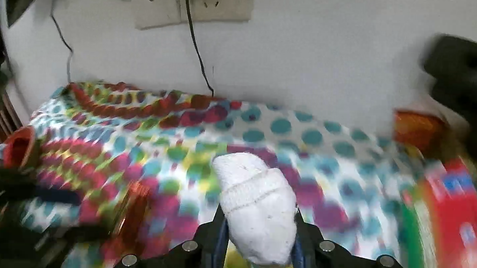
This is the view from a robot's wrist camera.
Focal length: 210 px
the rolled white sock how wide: ~3.5 cm
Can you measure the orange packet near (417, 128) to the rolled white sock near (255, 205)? ~24.7 cm
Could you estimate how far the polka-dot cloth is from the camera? ~22.2 cm
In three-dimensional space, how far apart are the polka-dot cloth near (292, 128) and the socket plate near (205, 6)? ~17.7 cm
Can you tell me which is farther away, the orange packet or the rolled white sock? the orange packet
